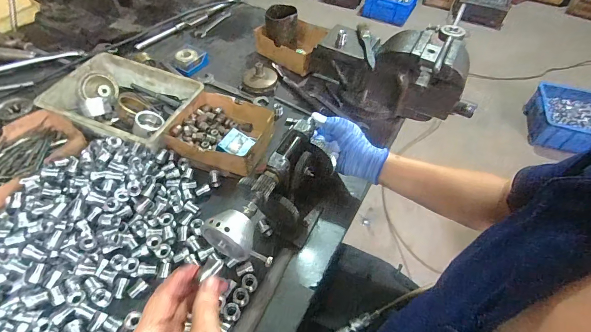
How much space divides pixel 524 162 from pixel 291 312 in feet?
4.829

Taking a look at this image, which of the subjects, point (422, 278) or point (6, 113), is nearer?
point (6, 113)

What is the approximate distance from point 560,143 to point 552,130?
70mm

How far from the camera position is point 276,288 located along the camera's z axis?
44.2 centimetres

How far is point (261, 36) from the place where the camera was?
0.779 m

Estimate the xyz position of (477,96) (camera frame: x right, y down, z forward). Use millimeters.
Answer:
(1038, -394, 1863)

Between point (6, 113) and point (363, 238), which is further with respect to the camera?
point (363, 238)

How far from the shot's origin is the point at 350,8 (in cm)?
251.7

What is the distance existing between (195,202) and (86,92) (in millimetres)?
350

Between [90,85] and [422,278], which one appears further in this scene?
[422,278]

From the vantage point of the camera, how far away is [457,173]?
477 mm

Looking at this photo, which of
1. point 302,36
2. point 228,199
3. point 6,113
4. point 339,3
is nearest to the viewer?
point 228,199

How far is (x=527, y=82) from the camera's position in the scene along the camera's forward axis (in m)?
1.824

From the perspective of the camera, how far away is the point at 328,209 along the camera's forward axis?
1.778ft

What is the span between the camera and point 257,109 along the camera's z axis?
24.50 inches

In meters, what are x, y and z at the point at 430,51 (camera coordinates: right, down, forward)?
(0.241, -0.205, 0.584)

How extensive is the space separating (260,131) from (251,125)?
0.77 inches

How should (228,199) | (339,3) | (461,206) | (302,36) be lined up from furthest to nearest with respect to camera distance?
(339,3), (302,36), (228,199), (461,206)

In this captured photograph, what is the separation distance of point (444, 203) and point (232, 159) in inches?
13.26

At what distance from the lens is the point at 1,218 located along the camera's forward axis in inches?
18.39

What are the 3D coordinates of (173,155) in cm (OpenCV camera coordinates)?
(-21.5, -1.9, 57.4)

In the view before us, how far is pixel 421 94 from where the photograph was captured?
646 mm

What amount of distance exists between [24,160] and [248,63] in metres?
0.490
